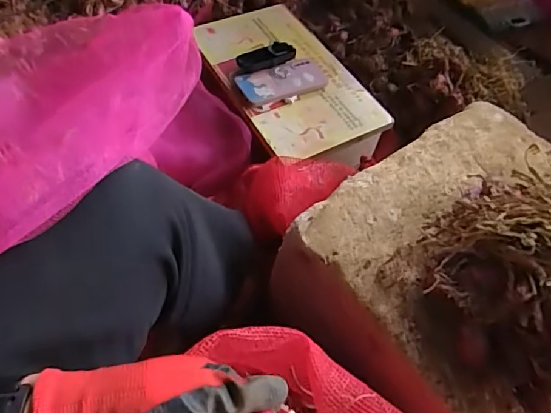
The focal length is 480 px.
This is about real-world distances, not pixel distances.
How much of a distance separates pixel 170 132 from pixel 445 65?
1.969ft

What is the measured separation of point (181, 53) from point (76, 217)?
0.502 feet

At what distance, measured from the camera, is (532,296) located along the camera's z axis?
449 millimetres

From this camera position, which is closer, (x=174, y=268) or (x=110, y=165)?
(x=110, y=165)

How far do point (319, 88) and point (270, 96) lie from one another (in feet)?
0.317

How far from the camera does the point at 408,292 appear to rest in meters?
0.538

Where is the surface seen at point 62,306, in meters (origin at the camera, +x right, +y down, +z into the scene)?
(-0.151, 0.071, 0.333)

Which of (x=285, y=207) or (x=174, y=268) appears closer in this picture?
(x=174, y=268)

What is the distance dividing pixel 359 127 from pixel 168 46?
523mm

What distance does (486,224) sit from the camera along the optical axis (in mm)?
466

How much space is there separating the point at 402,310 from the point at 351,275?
63 mm

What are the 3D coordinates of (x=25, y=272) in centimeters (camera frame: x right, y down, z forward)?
(-17.5, 4.6, 32.6)

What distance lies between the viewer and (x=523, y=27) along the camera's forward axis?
1451 millimetres

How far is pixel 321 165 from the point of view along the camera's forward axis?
739mm

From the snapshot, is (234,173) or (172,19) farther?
(234,173)

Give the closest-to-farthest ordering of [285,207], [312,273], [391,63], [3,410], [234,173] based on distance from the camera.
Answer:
[3,410], [312,273], [285,207], [234,173], [391,63]

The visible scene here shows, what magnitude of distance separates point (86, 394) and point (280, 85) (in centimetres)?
67.3

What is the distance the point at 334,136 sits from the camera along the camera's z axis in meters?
0.816

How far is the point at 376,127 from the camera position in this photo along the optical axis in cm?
84.8

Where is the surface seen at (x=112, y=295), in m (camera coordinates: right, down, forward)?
(-0.125, 0.068, 0.362)

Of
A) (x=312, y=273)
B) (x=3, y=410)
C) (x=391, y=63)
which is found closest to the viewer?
(x=3, y=410)

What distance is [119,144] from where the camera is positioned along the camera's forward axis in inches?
14.43

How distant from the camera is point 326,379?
17.44 inches
